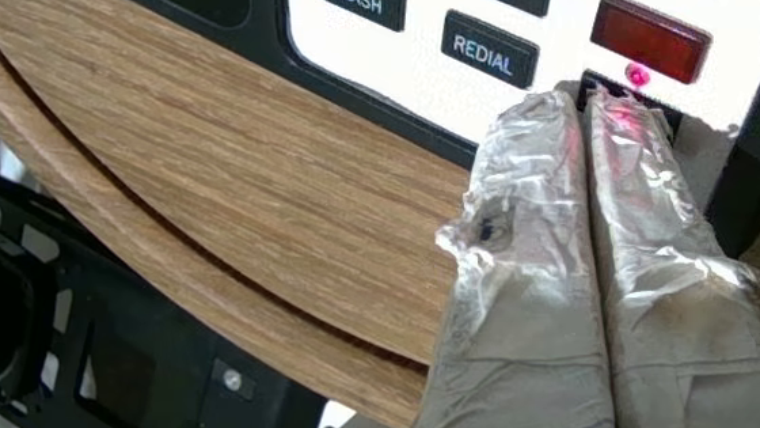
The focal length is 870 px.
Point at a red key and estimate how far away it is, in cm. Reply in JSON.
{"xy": [650, 37], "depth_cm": 10.6}
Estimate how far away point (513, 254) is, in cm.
9.4
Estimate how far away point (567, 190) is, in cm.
10.2
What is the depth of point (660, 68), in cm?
10.8
